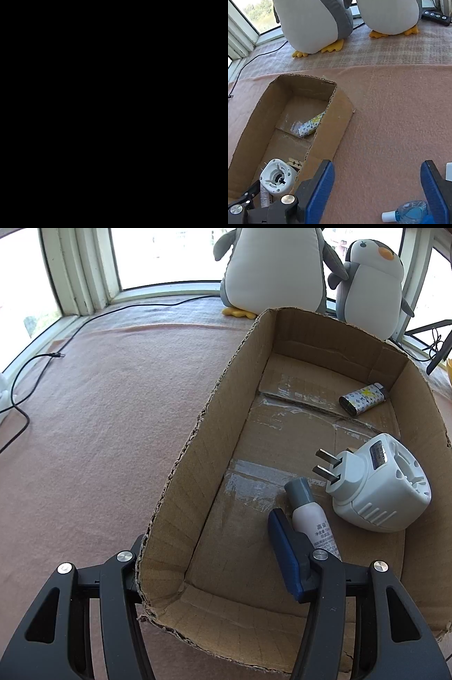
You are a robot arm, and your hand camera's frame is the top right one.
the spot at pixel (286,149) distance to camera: 13 in
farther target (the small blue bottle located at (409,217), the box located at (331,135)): the box
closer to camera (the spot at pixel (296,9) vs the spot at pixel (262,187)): the spot at pixel (262,187)
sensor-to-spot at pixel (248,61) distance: 25 in
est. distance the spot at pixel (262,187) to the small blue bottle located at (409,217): 9 in
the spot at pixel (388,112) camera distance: 11 in
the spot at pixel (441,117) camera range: 9 in
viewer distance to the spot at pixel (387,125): 10 in
